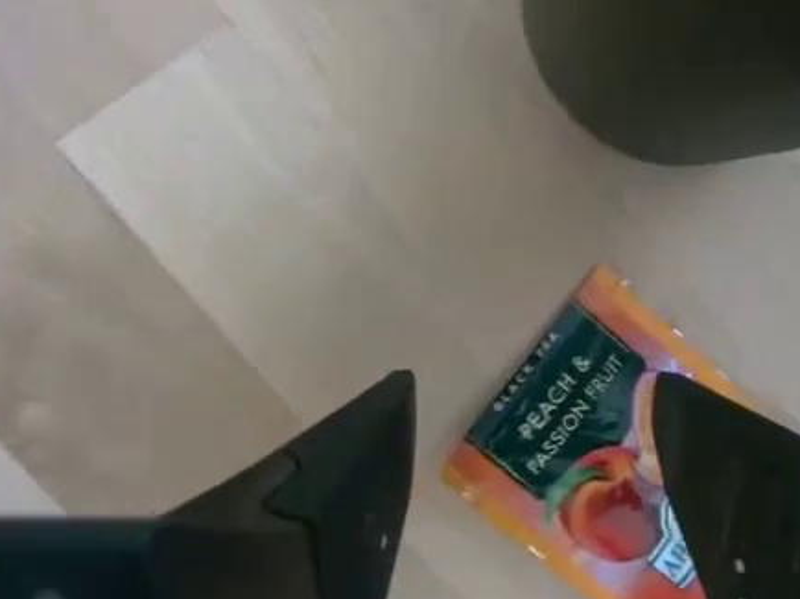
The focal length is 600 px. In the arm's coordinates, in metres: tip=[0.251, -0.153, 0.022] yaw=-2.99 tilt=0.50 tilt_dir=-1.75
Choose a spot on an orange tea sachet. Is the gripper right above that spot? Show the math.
Orange tea sachet: pixel (581, 465)
Spot straight below the gripper: (497, 404)
Offset right in the picture ~ 0.021 m
Offset up in the picture ~ -0.014 m
Picture right, in the arm's axes = (cos(yaw), sin(yaw)) = (cos(-2.99), sin(-2.99)) = (-0.989, -0.151)
Picture up, in the arm's axes = (-sin(yaw), cos(yaw)) = (0.151, -0.989)
Move = offset right * picture right + offset up * picture up = 0.021 * (-0.989, -0.151) + (-0.014) * (0.151, -0.989) = (-0.023, 0.011) m
Target = tip + move = (0.251, -0.153) + (-0.023, 0.011) = (0.228, -0.142) m
Distance to move = sqrt((-0.023)**2 + 0.011**2) = 0.025 m
Lined up (within 0.02 m)? 0.025 >= 0.02, so no
